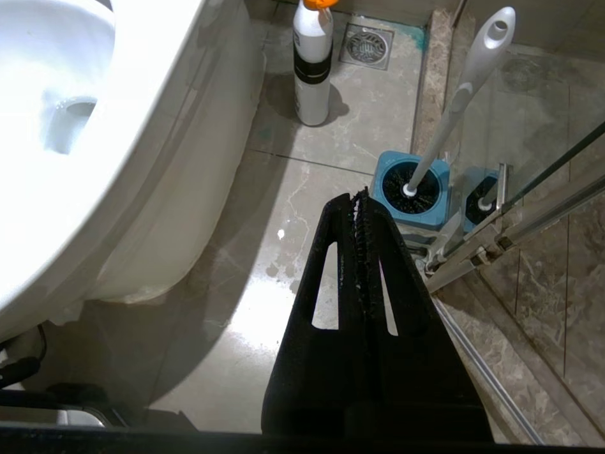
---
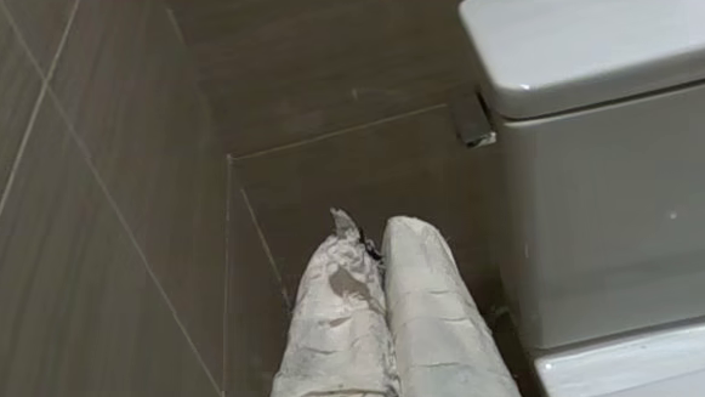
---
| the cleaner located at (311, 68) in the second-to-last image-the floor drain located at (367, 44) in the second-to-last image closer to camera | cleaner |
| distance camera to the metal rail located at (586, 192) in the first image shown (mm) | 256 |
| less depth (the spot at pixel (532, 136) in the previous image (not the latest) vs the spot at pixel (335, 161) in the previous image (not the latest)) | spot at pixel (532, 136) in the previous image (not the latest) |
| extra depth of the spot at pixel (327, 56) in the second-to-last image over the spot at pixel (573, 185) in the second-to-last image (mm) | 337 |
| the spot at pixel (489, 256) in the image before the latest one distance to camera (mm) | 408 |
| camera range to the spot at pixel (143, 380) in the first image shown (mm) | 616 |
